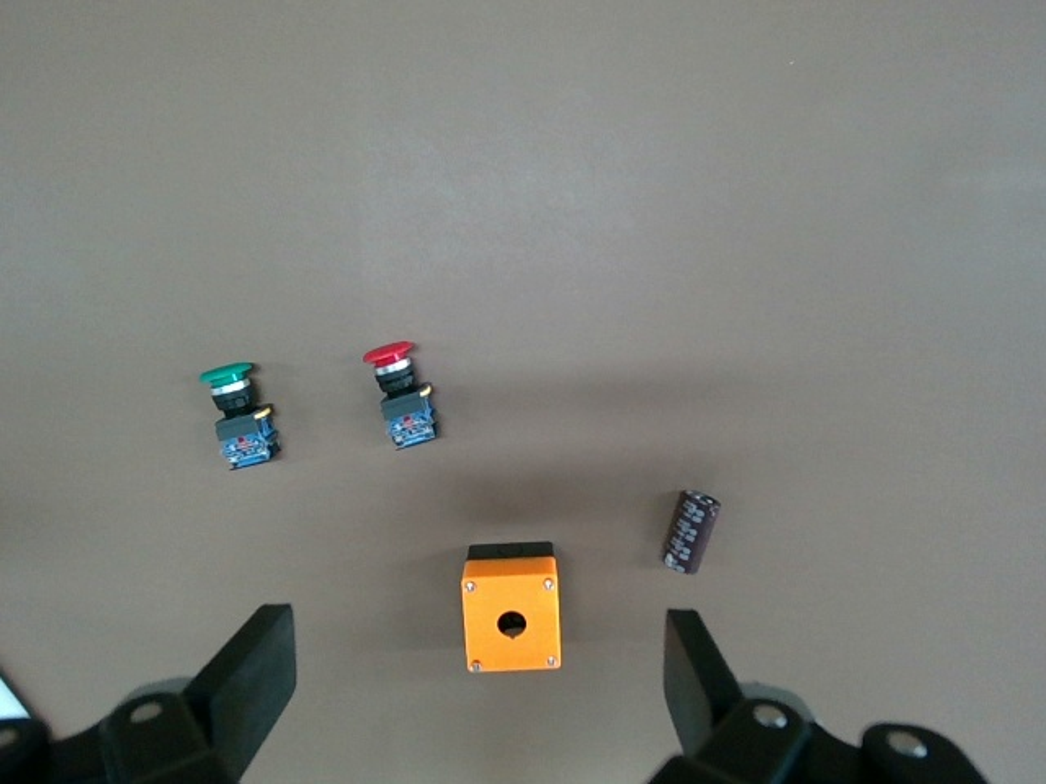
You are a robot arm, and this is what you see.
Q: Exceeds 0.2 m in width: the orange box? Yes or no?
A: no
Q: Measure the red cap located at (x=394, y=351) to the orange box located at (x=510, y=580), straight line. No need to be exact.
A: about 0.19 m
